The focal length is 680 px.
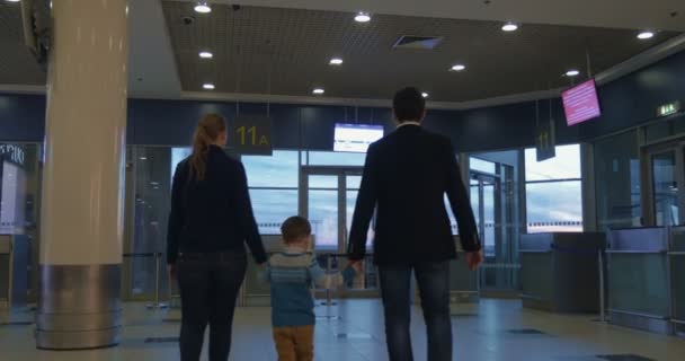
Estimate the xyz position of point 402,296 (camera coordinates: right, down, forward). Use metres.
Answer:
(0.25, 0.48, 2.79)

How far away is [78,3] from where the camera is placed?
5.70 meters

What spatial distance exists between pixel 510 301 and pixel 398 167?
952 centimetres

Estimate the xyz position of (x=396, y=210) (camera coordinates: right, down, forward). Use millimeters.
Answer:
(220, 123, 2779)

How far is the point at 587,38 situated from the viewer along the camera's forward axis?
30.2ft

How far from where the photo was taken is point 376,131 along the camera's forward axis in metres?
12.4

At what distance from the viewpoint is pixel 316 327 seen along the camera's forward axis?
697 cm

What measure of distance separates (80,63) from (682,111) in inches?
304

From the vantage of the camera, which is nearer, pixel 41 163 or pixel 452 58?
pixel 452 58

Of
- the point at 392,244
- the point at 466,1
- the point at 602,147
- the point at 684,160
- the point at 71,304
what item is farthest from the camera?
the point at 602,147

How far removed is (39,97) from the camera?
12.2 meters

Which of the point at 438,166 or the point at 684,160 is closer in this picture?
the point at 438,166

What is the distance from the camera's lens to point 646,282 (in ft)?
23.4

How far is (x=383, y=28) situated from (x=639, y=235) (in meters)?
3.96

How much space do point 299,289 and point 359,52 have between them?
6704 millimetres

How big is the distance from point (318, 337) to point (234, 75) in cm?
618

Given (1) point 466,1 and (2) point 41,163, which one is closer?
(1) point 466,1

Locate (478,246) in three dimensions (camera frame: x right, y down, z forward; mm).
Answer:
(558, 271, 2779)

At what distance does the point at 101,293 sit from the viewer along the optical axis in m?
5.53

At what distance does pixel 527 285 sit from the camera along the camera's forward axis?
10.3m

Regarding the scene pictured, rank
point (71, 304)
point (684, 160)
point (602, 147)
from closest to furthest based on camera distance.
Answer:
point (71, 304) → point (684, 160) → point (602, 147)

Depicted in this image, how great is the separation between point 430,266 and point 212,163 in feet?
3.90

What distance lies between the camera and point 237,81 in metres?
11.6
